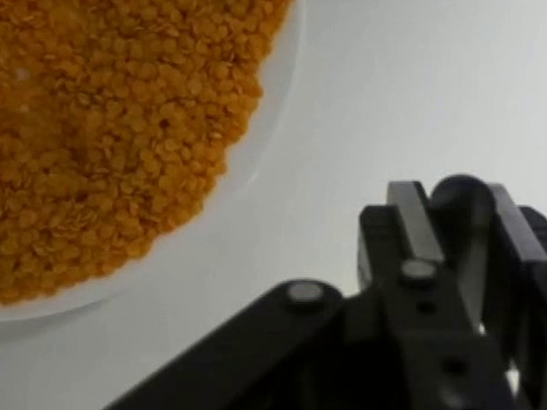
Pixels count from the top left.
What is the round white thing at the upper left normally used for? It is normally used for holding or serving food.
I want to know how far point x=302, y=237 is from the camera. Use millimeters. 280 millimetres
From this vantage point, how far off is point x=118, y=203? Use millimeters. 248 millimetres
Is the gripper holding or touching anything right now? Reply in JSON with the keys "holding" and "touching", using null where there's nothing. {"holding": null, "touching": null}
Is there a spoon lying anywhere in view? No, there is no spoon in view.
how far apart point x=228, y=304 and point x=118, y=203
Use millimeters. 56 millimetres
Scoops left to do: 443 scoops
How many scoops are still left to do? There are 443 scoops left to do.
